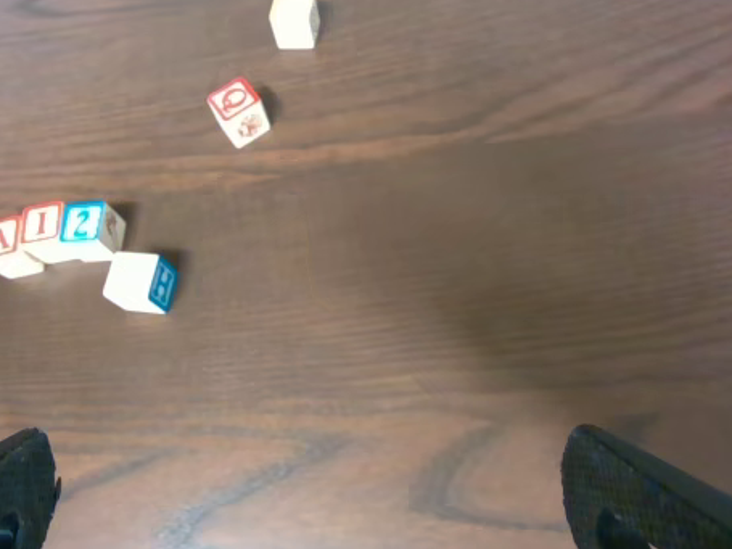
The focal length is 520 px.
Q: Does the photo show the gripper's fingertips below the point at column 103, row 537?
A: No.
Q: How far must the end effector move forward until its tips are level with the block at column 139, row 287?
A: 8.4in ahead.
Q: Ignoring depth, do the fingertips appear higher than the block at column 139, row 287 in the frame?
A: No.
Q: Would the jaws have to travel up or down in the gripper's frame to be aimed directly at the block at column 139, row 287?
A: The gripper should go down.
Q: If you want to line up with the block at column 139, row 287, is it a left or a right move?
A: Left.
